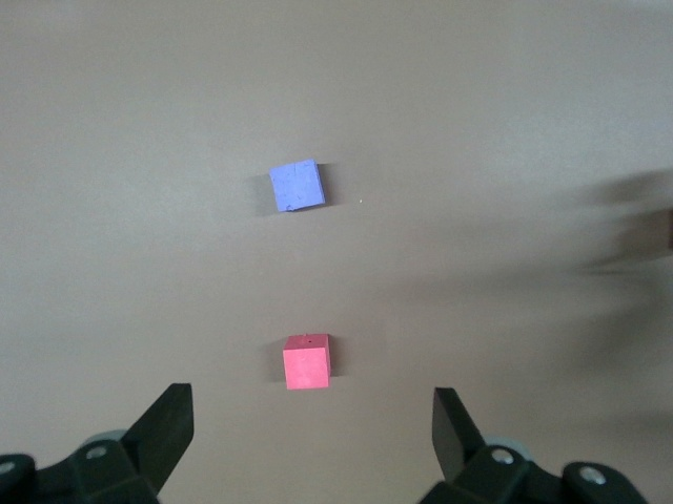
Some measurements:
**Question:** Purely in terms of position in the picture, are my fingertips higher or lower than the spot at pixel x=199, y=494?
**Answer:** higher

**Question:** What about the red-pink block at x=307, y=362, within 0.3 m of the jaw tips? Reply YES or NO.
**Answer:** NO

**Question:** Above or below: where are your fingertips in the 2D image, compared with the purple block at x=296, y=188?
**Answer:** below

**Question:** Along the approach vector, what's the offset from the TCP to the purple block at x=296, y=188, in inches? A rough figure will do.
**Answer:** 15 in

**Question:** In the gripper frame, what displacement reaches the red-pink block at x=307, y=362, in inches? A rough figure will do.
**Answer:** left: 1 in; down: 5 in; forward: 16 in

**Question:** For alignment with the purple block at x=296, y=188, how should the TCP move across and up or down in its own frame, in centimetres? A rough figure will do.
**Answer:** left: 5 cm; up: 12 cm

